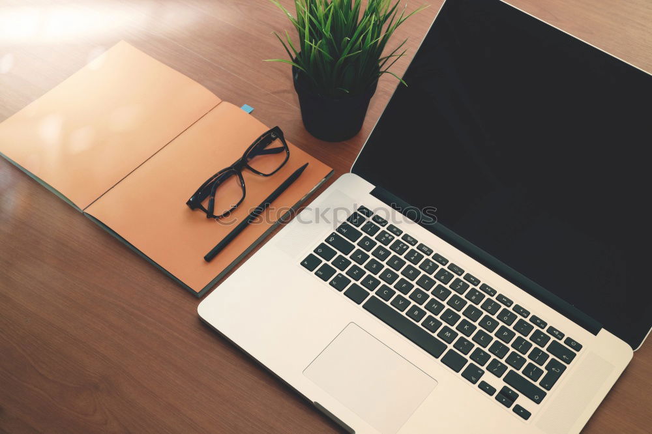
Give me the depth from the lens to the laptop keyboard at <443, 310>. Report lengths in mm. The laptop keyboard at <443, 310> sits about 723 mm away.
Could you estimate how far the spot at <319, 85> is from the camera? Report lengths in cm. Depth: 77.7 cm.
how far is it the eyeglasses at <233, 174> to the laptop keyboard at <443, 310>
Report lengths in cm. My estimate is 26.0 cm.
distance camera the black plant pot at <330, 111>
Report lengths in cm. It's roughly 79.6 cm from the lens.
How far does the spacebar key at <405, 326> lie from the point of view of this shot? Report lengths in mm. 714 mm from the camera.
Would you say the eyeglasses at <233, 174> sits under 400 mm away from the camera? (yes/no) no
